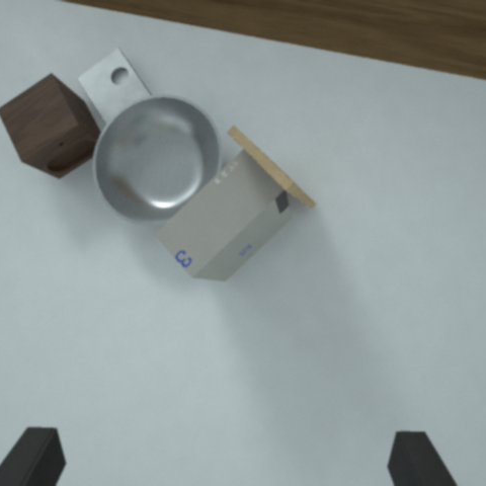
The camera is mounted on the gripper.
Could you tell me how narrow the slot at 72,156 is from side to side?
2.7 cm
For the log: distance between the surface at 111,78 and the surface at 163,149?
9.5 cm
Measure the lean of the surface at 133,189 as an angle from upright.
55 degrees
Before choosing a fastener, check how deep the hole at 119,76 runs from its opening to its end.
0.6 cm
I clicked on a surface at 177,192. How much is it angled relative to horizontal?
0 degrees
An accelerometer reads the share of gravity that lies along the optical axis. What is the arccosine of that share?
12 degrees
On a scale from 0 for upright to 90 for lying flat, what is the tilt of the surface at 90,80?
90 degrees
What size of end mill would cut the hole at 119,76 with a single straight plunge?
2.0 cm
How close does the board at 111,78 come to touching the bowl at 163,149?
1.2 cm
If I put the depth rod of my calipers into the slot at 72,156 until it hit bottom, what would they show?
0.7 cm
